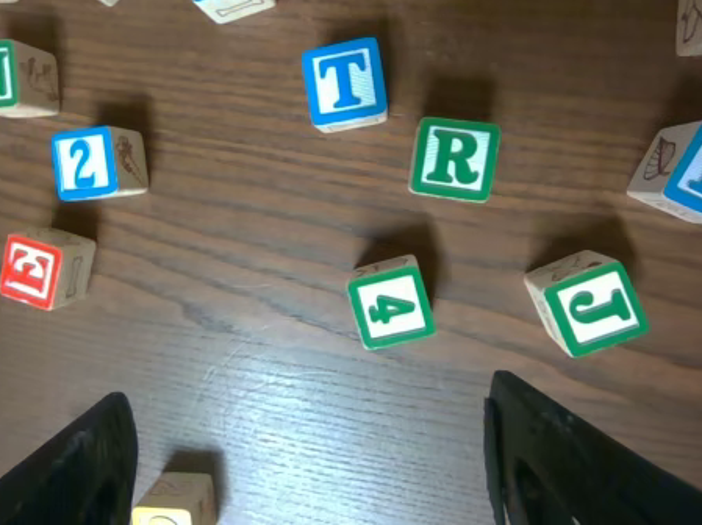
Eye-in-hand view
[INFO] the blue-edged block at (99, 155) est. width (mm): 40
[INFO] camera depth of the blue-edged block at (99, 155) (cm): 22.2
